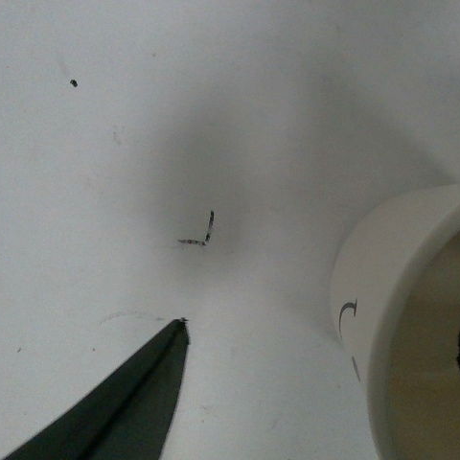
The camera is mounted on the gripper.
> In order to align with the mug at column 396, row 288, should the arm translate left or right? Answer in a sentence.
To line up with the mug at column 396, row 288, the gripper must shift right.
